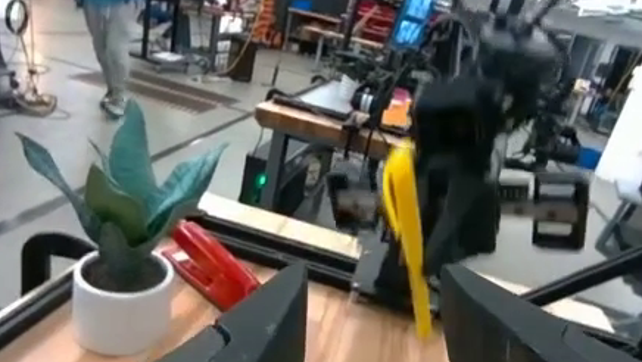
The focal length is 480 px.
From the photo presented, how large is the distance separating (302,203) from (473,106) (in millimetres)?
2105

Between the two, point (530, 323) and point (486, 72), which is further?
point (486, 72)

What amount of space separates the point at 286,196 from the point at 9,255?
120.4 centimetres

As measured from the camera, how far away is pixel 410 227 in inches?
12.65

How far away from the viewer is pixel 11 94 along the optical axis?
3731 millimetres

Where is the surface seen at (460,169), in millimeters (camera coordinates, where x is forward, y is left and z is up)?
(357, -105, 8)

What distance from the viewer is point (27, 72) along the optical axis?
3.954m

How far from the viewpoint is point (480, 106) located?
35.5cm

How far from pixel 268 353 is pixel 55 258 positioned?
0.633 metres

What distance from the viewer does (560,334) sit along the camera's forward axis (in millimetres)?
69

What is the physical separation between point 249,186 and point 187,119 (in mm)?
2364

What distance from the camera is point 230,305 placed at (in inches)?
22.97

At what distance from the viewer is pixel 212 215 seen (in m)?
0.805

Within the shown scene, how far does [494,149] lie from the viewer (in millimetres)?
358

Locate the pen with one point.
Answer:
[402,237]

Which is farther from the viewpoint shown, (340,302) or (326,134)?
(326,134)

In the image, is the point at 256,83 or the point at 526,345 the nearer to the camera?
the point at 526,345

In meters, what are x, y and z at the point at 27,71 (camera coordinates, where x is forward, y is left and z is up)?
(3.964, 2.371, 0.883)
